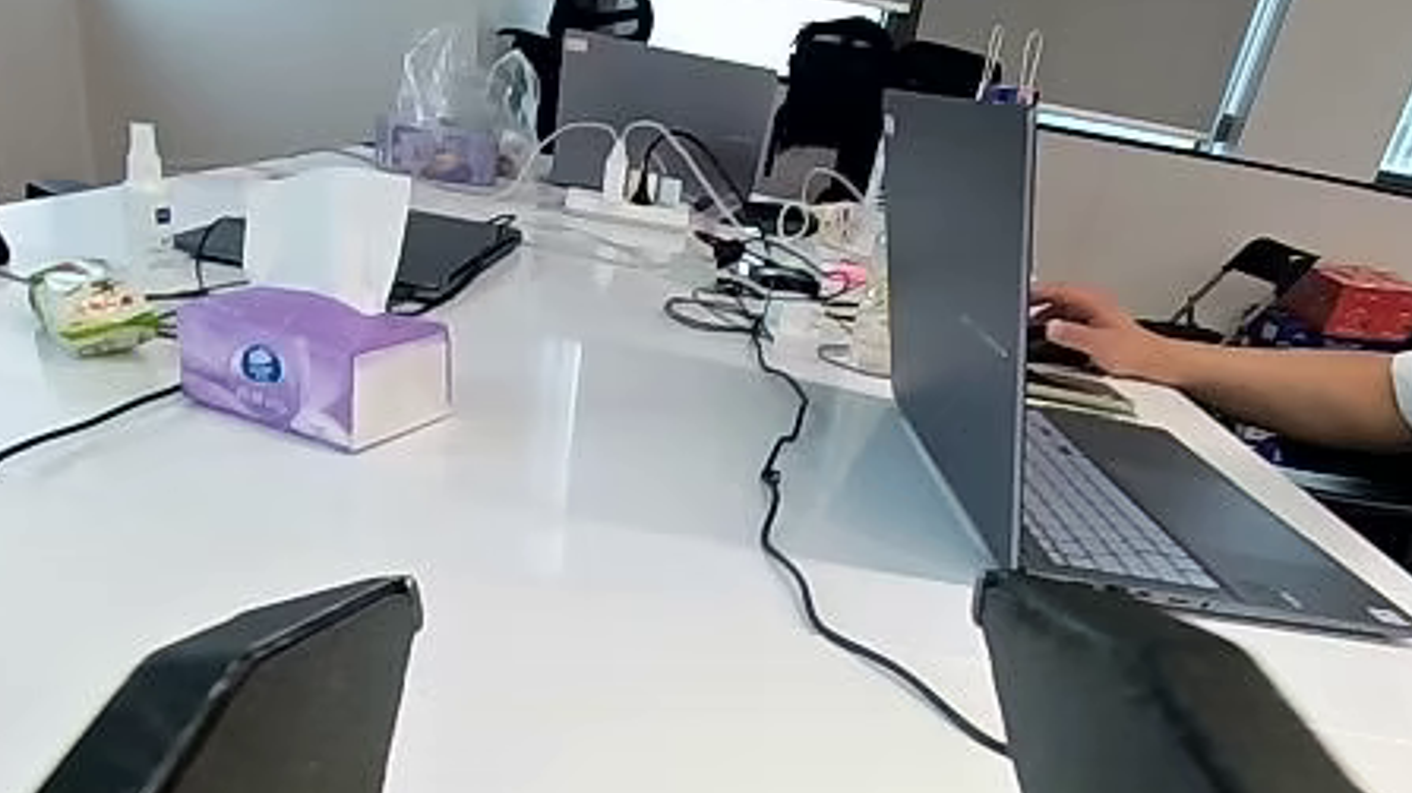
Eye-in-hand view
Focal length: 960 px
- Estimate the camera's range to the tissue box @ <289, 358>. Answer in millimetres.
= 524
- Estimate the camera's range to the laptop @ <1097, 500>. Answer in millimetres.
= 656
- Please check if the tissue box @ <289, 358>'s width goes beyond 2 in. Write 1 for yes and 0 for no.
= 1
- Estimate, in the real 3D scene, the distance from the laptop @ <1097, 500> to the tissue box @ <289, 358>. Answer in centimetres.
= 51.8
